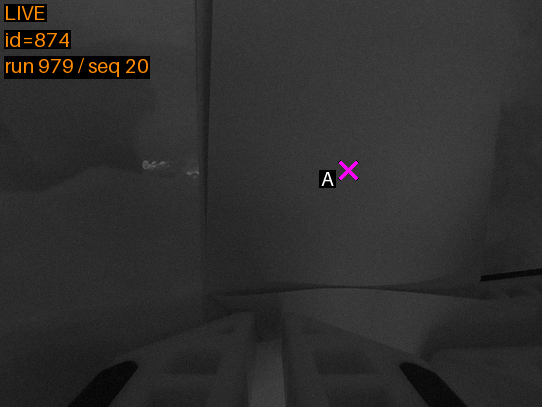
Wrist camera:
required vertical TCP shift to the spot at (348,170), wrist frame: 4 cm up.
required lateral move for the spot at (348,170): Right.
